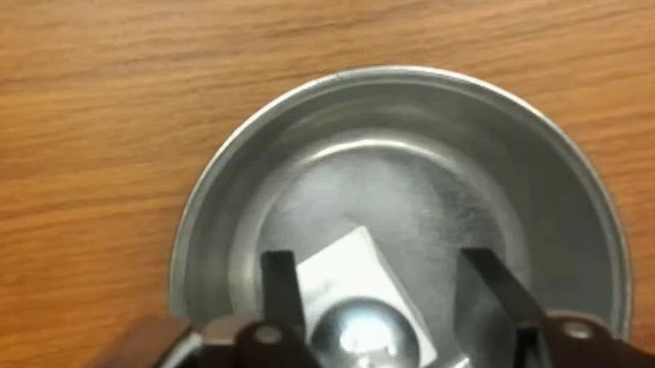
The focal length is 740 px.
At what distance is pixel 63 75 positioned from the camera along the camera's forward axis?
0.241 m

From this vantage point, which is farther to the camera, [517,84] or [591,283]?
[517,84]

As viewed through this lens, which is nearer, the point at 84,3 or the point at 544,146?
the point at 544,146

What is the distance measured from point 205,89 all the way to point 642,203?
0.480ft

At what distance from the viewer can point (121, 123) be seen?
242 mm

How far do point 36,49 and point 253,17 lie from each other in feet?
0.239

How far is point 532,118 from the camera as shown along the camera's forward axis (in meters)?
0.198

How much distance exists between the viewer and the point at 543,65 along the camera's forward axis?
248 millimetres

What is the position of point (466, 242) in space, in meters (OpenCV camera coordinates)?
(0.043, 0.019, 0.236)

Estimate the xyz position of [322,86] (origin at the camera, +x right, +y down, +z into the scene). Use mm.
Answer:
(-2, -26, 197)

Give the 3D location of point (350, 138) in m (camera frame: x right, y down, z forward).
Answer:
(0.007, -0.014, 0.230)

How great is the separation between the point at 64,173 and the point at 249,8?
82 millimetres

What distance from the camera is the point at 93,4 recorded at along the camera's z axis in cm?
24.1

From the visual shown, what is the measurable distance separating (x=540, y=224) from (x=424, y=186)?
37mm

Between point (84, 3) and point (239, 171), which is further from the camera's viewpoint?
point (84, 3)

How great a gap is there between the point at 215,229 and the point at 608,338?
0.114 m

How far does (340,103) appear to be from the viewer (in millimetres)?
209

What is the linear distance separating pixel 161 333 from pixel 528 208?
0.136m

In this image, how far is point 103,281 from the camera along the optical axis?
242 millimetres

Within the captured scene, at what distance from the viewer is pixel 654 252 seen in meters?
0.249

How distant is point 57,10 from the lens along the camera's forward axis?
9.47 inches
